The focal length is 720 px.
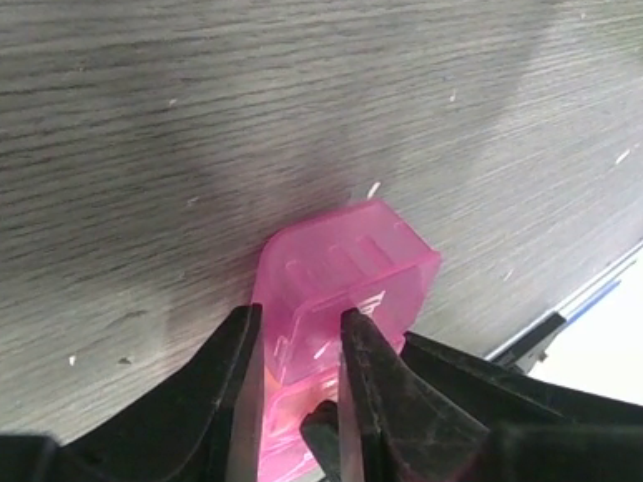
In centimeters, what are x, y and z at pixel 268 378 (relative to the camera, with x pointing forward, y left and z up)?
(15.6, 1.2, -3.0)

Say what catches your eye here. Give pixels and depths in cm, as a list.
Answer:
- box (353, 270): 14.2 cm

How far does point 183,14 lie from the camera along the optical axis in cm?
9.5

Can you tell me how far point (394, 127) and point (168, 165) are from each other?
63 mm

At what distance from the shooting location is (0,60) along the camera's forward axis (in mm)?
80

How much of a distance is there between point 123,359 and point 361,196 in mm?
66

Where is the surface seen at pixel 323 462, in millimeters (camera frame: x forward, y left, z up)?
(186, 0, -57)

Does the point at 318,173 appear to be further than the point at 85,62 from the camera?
Yes

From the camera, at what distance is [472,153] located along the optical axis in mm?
206

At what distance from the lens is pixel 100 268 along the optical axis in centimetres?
11.7

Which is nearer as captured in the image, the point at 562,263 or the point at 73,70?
the point at 73,70

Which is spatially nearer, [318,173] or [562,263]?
[318,173]

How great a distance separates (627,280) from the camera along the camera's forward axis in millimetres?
726

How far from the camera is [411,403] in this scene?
0.091m

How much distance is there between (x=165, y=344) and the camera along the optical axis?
0.490 feet

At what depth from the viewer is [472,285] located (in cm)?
30.8

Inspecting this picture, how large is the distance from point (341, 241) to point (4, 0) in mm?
86

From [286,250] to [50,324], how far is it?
0.048 meters
